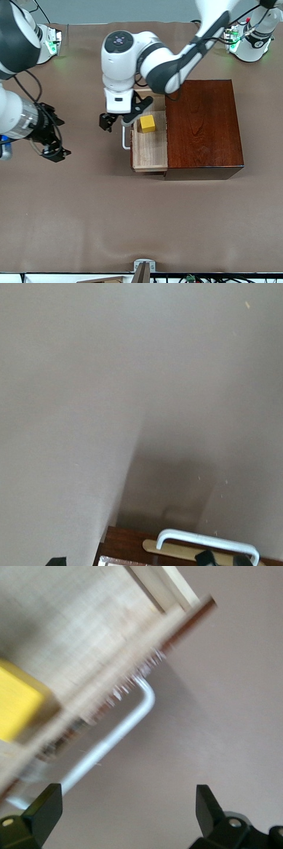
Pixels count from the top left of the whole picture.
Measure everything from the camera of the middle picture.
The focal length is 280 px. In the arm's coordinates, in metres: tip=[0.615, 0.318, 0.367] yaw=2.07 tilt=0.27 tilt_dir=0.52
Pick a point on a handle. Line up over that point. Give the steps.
Handle: pixel (205, 539)
Going straight down, the gripper lands at: (160, 415)
Error right in the picture ≈ 0.069 m
Error up in the picture ≈ -0.164 m
Picture right, in the arm's axes = (cos(yaw), sin(yaw)) = (cos(2.07), sin(2.07)) = (-0.479, 0.878)
Picture up, in the arm's axes = (-sin(yaw), cos(yaw)) = (-0.878, -0.479)
Move = error right × picture right + error up × picture up = 0.069 × (-0.479, 0.878) + (-0.164) × (-0.878, -0.479) = (0.111, 0.139) m
New position = tip + move = (0.615, 0.318) + (0.111, 0.139) = (0.726, 0.457) m
Distance to move = √(0.111² + 0.139²) = 0.178 m
Lined up to begin with (within 0.02 m)? 0.178 ≥ 0.02, so no
